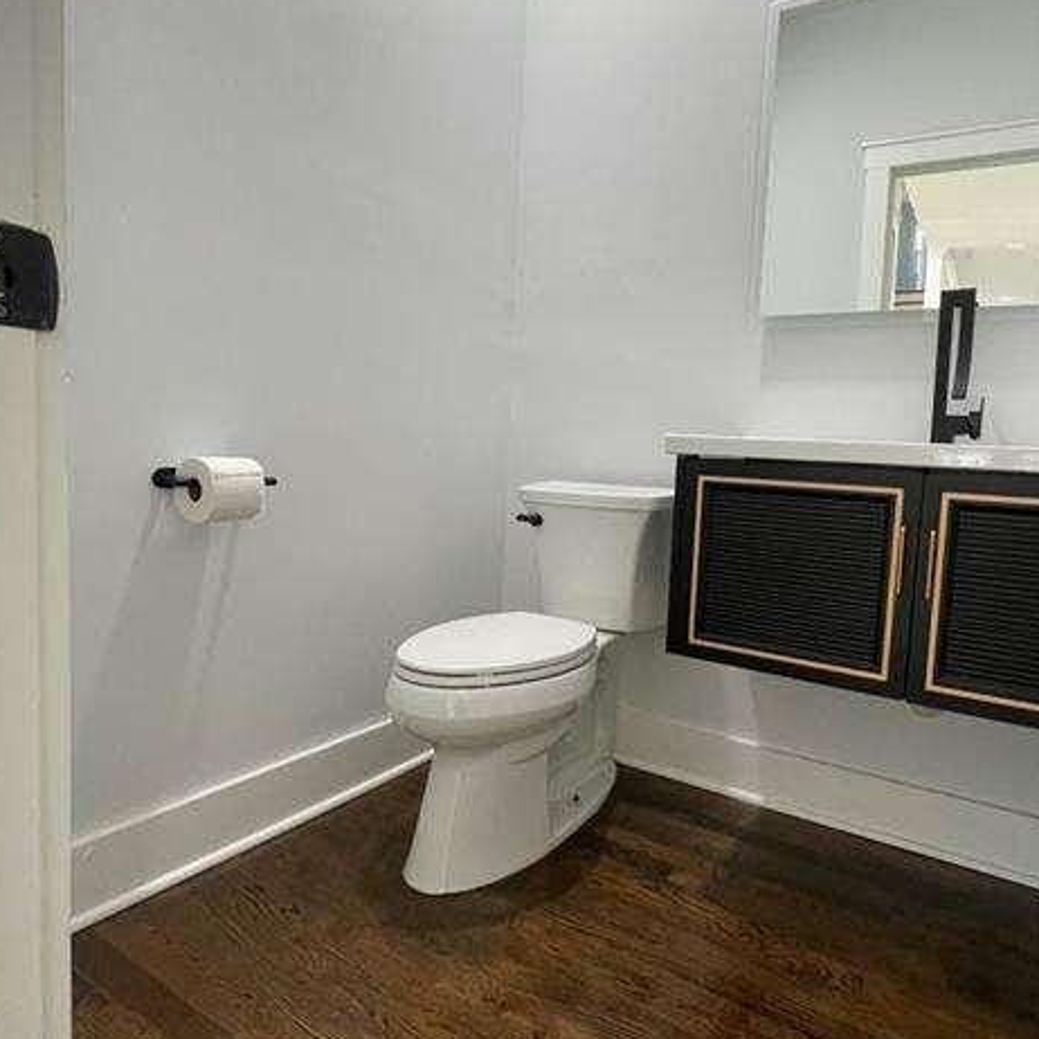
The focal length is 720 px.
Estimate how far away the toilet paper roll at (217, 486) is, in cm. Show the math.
Opposite edges: (173, 492), (273, 486)
Real size ≈ 18.0 cm
Size in the image = sqrt((273 - 173)^2 + (492 - 486)^2) = 100 px
Depth = focal length * real size / size in the image = 720 * 18.0 / 100 = 129.6 cm
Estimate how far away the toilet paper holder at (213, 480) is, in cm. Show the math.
Opposite edges: (151, 484), (277, 480)
Real size ≈ 22.8 cm
Size in the image = sqrt((277 - 151)^2 + (484 - 480)^2) = 126 px
Depth = focal length * real size / size in the image = 720 * 22.8 / 126 = 130.3 cm
